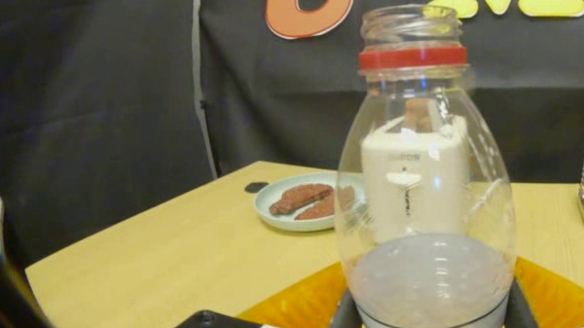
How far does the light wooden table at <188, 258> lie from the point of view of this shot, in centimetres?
Roughly 42.6 centimeters

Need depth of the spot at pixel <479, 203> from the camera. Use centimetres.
Roughly 8.0 centimeters

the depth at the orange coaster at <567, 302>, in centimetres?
Roughly 7.0 centimeters

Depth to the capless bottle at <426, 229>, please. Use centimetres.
Roughly 8.3 centimeters

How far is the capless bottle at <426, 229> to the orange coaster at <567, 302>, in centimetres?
Roughly 6.4 centimeters

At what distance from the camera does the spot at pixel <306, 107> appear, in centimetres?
Roughly 83.3 centimeters

